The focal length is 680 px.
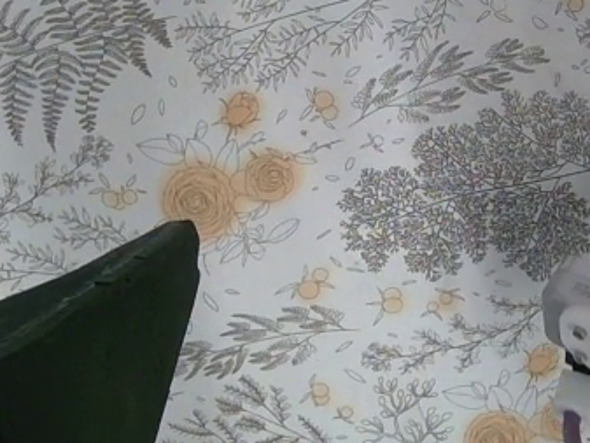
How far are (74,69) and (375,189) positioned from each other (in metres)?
0.17

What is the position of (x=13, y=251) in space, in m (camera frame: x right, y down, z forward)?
(-0.154, 0.015, 0.408)

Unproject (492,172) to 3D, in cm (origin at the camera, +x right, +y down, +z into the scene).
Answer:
(10.8, -2.7, 36.3)

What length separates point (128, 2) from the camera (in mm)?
367

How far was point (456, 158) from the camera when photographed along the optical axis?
1.195 feet

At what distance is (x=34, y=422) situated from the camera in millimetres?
93

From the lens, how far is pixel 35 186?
0.40 meters

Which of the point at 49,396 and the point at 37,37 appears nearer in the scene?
the point at 49,396

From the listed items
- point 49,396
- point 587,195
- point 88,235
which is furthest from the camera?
point 88,235

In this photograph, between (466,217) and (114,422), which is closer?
(114,422)

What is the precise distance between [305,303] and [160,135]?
0.401 feet

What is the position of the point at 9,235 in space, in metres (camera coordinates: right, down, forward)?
(-0.156, 0.006, 0.406)

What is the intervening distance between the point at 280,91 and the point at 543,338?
0.20 m

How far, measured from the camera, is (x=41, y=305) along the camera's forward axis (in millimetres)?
102

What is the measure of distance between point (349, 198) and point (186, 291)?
0.771 feet

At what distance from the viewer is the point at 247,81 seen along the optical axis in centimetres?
36.9

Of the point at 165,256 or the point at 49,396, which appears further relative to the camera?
the point at 165,256

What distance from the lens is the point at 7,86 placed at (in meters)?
0.39

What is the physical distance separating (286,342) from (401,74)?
16.4 centimetres

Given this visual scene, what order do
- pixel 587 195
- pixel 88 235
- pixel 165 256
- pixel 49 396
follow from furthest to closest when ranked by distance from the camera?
pixel 88 235, pixel 587 195, pixel 165 256, pixel 49 396

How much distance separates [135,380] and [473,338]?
11.62 inches

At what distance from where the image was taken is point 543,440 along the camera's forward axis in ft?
1.30

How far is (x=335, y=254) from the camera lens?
0.39m
